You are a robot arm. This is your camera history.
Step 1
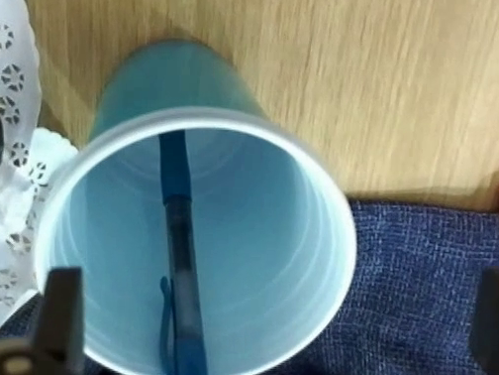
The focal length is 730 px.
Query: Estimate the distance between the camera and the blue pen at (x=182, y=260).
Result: Judging by eye, the blue pen at (x=182, y=260) is 10.2 in from the camera.
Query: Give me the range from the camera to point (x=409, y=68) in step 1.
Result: Point (x=409, y=68) in step 1 appears at a camera distance of 13.4 in.
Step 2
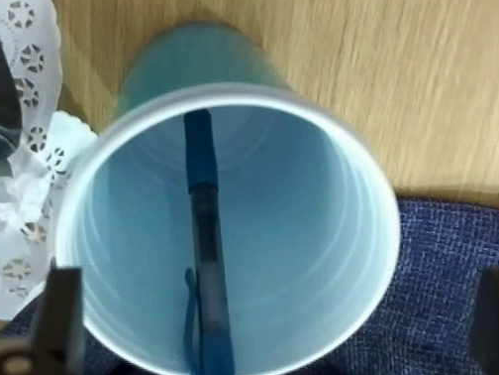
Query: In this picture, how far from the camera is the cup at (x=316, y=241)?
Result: Seen from the camera, the cup at (x=316, y=241) lies at a depth of 9.9 in.
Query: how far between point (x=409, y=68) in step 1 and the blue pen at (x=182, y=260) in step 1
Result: Point (x=409, y=68) in step 1 and the blue pen at (x=182, y=260) in step 1 sit about 5.8 in from each other.
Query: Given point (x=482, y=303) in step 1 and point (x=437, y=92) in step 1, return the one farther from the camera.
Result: Checking point (x=482, y=303) in step 1 against point (x=437, y=92) in step 1, the farther from the camera turns out to be point (x=437, y=92) in step 1.
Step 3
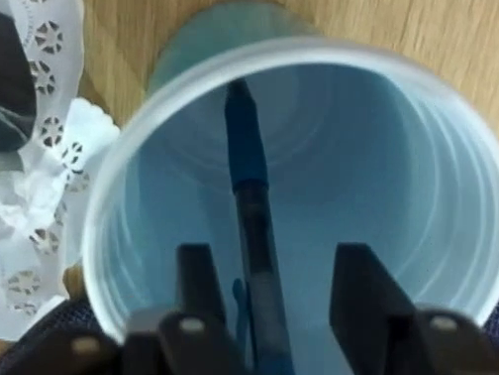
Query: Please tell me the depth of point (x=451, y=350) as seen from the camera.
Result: The picture puts point (x=451, y=350) at a depth of 4.9 in.
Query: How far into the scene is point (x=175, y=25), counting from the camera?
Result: From where the picture was taken, point (x=175, y=25) is about 10.4 in away.
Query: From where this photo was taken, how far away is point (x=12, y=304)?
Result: Along the camera's viewing axis, point (x=12, y=304) is 10.6 in out.
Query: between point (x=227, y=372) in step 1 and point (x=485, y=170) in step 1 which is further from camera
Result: When point (x=227, y=372) in step 1 and point (x=485, y=170) in step 1 are compared by camera distance, the farther is point (x=485, y=170) in step 1.
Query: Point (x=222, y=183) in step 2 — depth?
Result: The picture puts point (x=222, y=183) in step 2 at a depth of 11.8 in.
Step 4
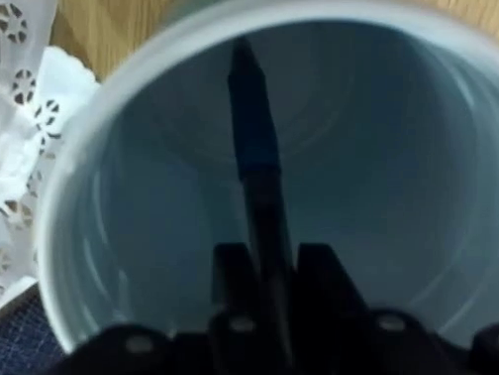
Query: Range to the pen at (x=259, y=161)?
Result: The range from the camera to the pen at (x=259, y=161) is 7.3 in.
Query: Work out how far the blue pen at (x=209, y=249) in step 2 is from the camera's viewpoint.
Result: The picture puts the blue pen at (x=209, y=249) in step 2 at a depth of 9.6 in.
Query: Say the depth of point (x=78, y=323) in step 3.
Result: Point (x=78, y=323) in step 3 is at a depth of 11.2 in.
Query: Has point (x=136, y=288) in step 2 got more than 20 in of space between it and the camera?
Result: no
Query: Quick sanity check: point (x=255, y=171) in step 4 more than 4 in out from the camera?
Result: yes
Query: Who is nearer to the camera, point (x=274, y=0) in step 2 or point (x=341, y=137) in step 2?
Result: For point (x=274, y=0) in step 2 versus point (x=341, y=137) in step 2, closer to the camera is point (x=341, y=137) in step 2.
